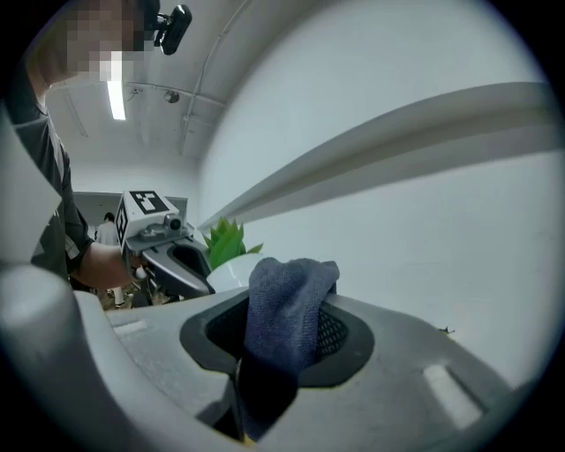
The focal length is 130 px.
[request] At what distance from the camera does pixel 305,274 appear? Answer in a sentence.
[reply] The scene depth at pixel 305,274 is 0.089 m.
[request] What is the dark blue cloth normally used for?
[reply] Wiping or drying things
[request] Find the distance between pixel 205,206 and the camera. Answer in a sentence.
[reply] Measured from the camera, pixel 205,206 is 1.800 m away.
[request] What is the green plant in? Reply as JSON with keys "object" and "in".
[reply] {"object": "green plant", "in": "white pot"}
[request] Between the pot at 231,269 and the point at 285,312, what's the distance? Answer in a sentence.
[reply] The estimated distance from the point at 285,312 to the pot at 231,269 is 0.086 m.
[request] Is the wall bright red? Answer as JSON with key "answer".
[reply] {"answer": "no"}
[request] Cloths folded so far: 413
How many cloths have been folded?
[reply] 413 cloths
[request] Is the distance from the camera to the pot at 231,269 smaller than the distance from the camera to the point at 285,312?
[reply] No
